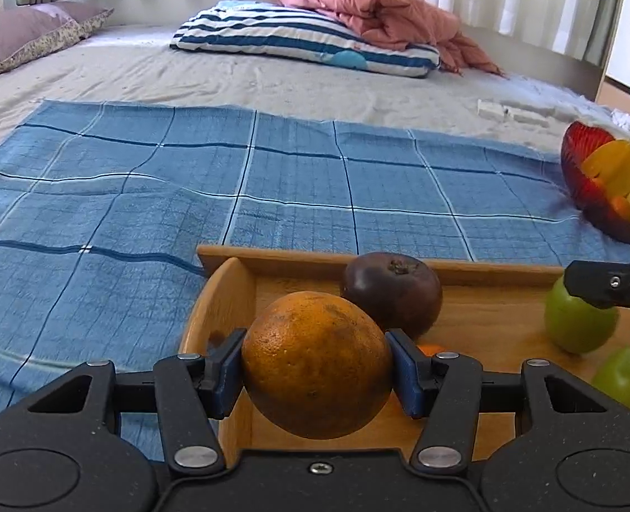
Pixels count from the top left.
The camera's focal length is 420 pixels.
Question: Which one is closer to the lens, the striped pillow at column 300, row 35 or the blue checked cloth at column 156, row 197, in this image?
1. the blue checked cloth 2. the striped pillow
Answer: 1

Question: From the camera, how far is the wooden tray at column 232, row 297?
1. 106.1 cm 2. 65.8 cm 3. 40.8 cm 4. 25.3 cm
Answer: 4

Question: What is the distance between the camera and pixel column 459, row 378?
1. 6.1 cm 2. 9.0 cm 3. 4.1 cm
Answer: 2

